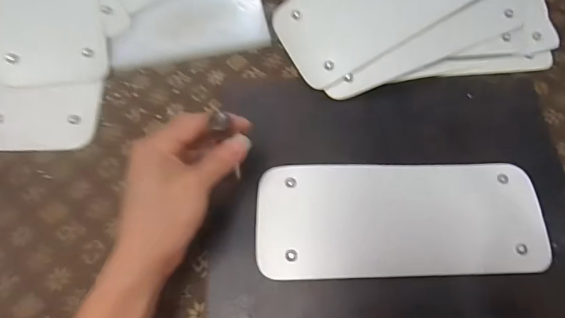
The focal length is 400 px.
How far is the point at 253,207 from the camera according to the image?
0.428m

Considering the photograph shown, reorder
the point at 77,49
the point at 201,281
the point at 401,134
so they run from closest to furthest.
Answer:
the point at 201,281 < the point at 401,134 < the point at 77,49

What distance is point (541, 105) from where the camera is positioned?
472 millimetres

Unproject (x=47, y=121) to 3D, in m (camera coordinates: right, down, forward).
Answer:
(-0.265, -0.043, 0.480)

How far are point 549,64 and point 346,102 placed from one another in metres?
0.281

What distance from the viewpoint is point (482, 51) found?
487 millimetres

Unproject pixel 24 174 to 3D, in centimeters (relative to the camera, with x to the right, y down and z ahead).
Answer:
(-27.9, 1.6, 46.5)

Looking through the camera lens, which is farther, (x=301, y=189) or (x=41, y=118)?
(x=41, y=118)

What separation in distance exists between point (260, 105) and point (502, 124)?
296 millimetres

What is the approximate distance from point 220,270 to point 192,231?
0.084 meters

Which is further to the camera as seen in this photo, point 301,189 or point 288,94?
point 288,94

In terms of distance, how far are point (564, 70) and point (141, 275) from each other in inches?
21.49

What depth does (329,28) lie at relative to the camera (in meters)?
0.486

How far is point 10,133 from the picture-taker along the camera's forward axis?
18.58 inches

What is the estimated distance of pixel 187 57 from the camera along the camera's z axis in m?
0.529

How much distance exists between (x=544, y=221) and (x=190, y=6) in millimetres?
510

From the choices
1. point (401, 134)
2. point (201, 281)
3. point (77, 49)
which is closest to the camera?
point (201, 281)

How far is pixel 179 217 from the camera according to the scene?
1.056ft

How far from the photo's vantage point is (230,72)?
0.519 meters

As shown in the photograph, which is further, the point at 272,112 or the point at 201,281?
the point at 272,112

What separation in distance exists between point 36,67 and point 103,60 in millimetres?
71

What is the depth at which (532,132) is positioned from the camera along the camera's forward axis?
454mm

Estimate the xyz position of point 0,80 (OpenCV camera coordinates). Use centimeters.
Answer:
(-31.7, -9.0, 48.3)
